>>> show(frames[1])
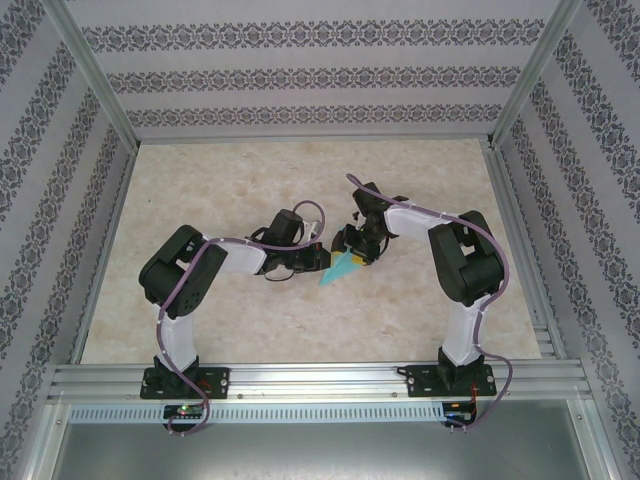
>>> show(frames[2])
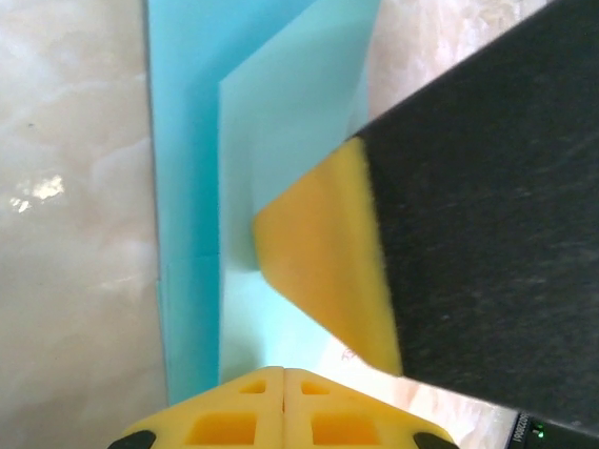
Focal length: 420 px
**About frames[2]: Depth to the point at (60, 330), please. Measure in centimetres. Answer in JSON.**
{"answer_cm": 7.4}

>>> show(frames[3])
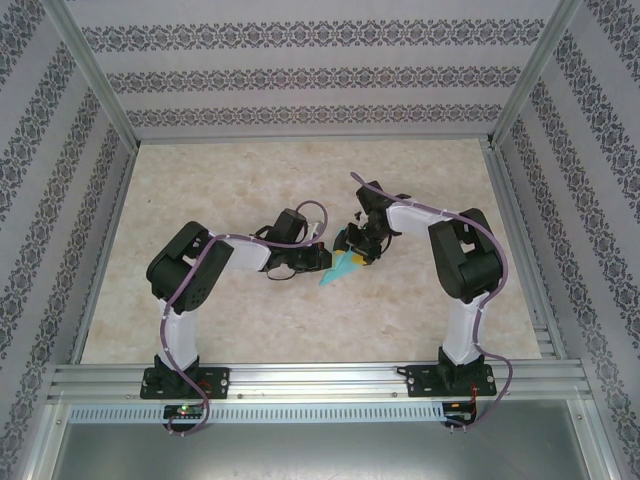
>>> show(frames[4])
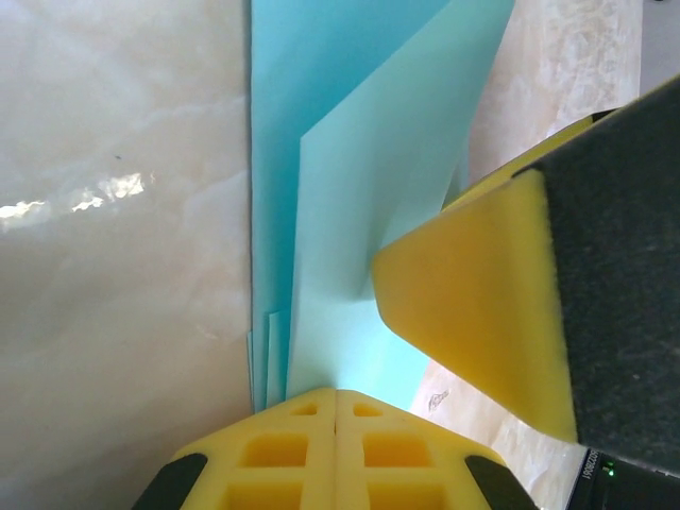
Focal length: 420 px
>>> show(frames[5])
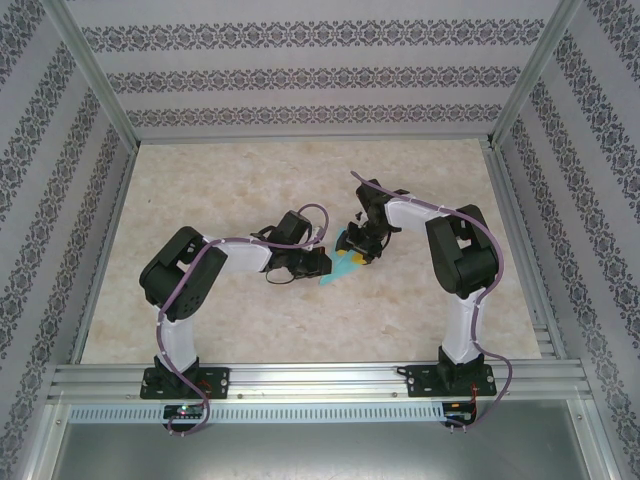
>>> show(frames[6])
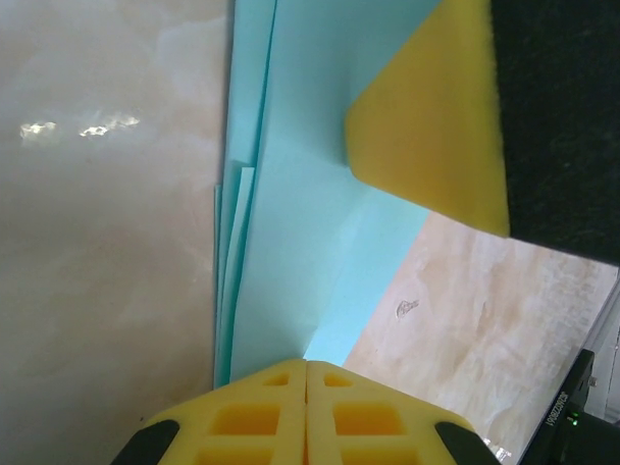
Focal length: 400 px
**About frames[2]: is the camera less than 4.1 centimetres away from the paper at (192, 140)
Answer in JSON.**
{"answer": false}

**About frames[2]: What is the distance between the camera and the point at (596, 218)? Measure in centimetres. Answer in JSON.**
{"answer_cm": 4.0}

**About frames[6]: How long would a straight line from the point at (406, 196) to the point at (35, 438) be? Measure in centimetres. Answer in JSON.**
{"answer_cm": 7.3}

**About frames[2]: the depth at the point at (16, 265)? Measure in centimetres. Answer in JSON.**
{"answer_cm": 6.9}

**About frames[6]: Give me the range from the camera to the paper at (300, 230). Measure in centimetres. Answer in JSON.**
{"answer_cm": 9.3}

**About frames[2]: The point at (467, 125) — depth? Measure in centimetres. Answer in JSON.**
{"answer_cm": 4.2}

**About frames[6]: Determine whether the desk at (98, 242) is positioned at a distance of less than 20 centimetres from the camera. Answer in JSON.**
{"answer": true}

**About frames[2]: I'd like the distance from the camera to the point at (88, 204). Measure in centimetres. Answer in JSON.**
{"answer_cm": 7.8}

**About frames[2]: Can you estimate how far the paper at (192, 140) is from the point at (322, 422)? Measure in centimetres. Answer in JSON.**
{"answer_cm": 6.6}

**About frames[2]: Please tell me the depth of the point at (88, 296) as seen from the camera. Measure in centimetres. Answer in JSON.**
{"answer_cm": 7.8}

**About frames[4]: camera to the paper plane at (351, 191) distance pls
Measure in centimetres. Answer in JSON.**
{"answer_cm": 9.1}

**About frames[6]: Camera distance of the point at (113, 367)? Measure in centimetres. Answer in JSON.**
{"answer_cm": 7.1}

